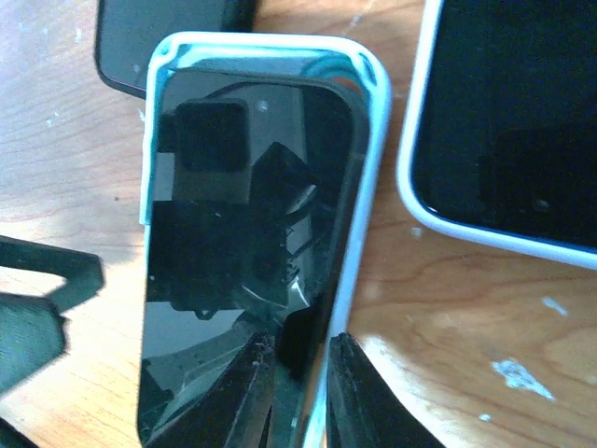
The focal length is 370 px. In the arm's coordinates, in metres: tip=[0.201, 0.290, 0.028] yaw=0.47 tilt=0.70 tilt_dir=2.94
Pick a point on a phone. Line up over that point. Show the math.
Phone: pixel (498, 156)
Spot straight below the gripper: (305, 345)
Gap right in the image: about 0.043 m
Gap up in the image: about 0.047 m
Image right, in the arm's axes = (cos(yaw), sin(yaw)) = (cos(0.47), sin(0.47)) = (0.892, 0.453)
Image up, in the arm's axes = (-sin(yaw), cos(yaw)) = (-0.453, 0.892)
Move = gap right * image right + gap up * image up = 0.043 * (0.892, 0.453) + 0.047 * (-0.453, 0.892) = (0.017, 0.061) m
Target = tip + move = (0.201, 0.290) + (0.017, 0.061) = (0.218, 0.351) m
Length of the move = sqrt(0.017^2 + 0.061^2) = 0.063 m
Lined up before the move (within 0.02 m)? 0.063 >= 0.02, so no
